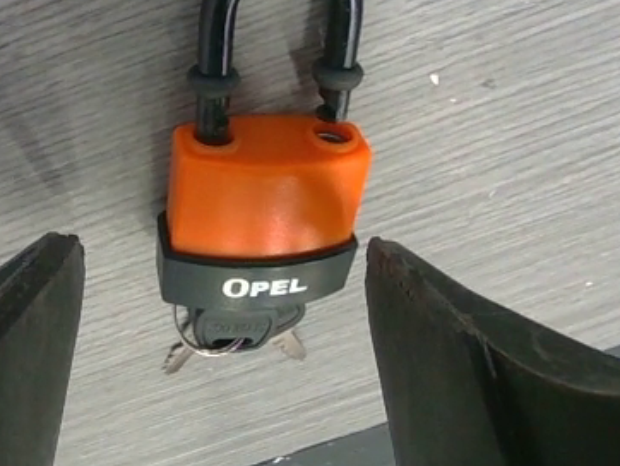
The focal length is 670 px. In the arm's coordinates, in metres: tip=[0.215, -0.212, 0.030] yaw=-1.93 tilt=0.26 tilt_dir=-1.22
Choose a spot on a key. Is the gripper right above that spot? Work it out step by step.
Key: pixel (237, 346)
Where the gripper would land: (224, 252)
Gap right in the picture ~ 0.003 m
Gap up in the picture ~ -0.040 m
Picture right, in the arm's axes = (cos(yaw), sin(yaw)) = (cos(-1.93), sin(-1.93)) = (-0.352, -0.936)
Picture up, in the arm's axes = (-sin(yaw), cos(yaw)) = (0.936, -0.352)
Move = gap right * picture right + gap up * picture up = 0.003 * (-0.352, -0.936) + (-0.040) * (0.936, -0.352) = (-0.038, 0.011) m
New position = tip + move = (0.215, -0.212) + (-0.038, 0.011) = (0.177, -0.201) m
Distance to move = sqrt((-0.038)**2 + 0.011**2) = 0.040 m
Lined up (within 0.02 m)? 0.040 >= 0.02, so no
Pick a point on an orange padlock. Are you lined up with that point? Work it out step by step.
Orange padlock: pixel (264, 180)
Where the gripper would land: (224, 252)
Gap right in the picture ~ 0.009 m
Gap up in the picture ~ 0.019 m
Picture right, in the arm's axes = (cos(yaw), sin(yaw)) = (cos(-1.93), sin(-1.93)) = (-0.352, -0.936)
Picture up, in the arm's axes = (-sin(yaw), cos(yaw)) = (0.936, -0.352)
Move = gap right * picture right + gap up * picture up = 0.009 * (-0.352, -0.936) + 0.019 * (0.936, -0.352) = (0.015, -0.015) m
New position = tip + move = (0.215, -0.212) + (0.015, -0.015) = (0.230, -0.227) m
Distance to move = sqrt(0.015**2 + (-0.015)**2) = 0.021 m
Lined up (within 0.02 m)? 0.021 >= 0.02, so no
